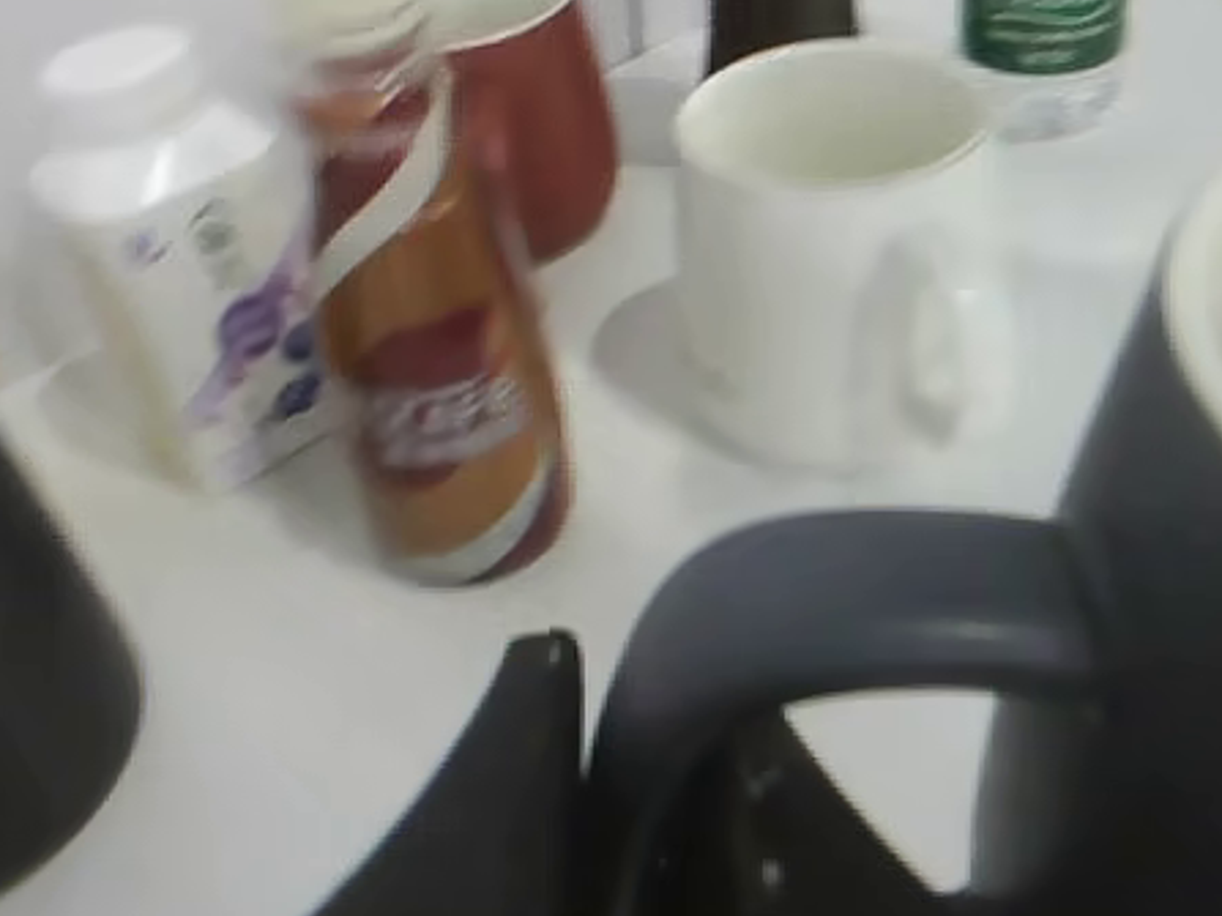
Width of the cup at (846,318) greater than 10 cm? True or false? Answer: False
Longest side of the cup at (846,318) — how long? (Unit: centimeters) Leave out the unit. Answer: 11.9
